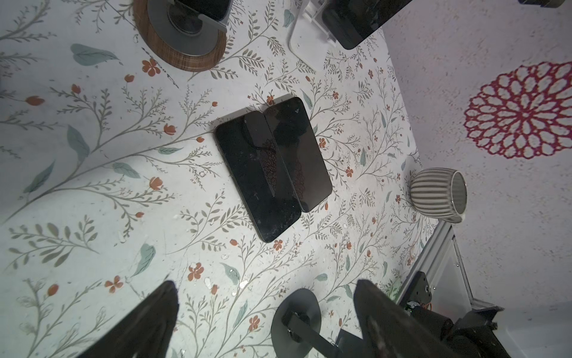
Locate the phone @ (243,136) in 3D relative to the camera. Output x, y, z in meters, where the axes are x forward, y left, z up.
(0.240, 0.031, 0.046)

